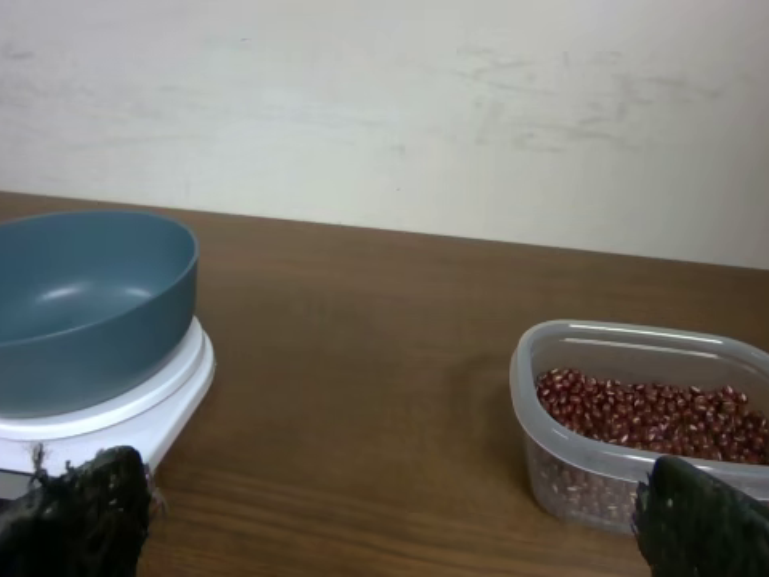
Q: Does reaching the bowl at (x=44, y=303) mean moving the hand left or right?
A: right
B: left
A: B
Q: How far forward, along the gripper's axis, is the bowl at (x=44, y=303) from the tips of the jaws?
A: 25 cm
B: 84 cm
C: 46 cm
A: A
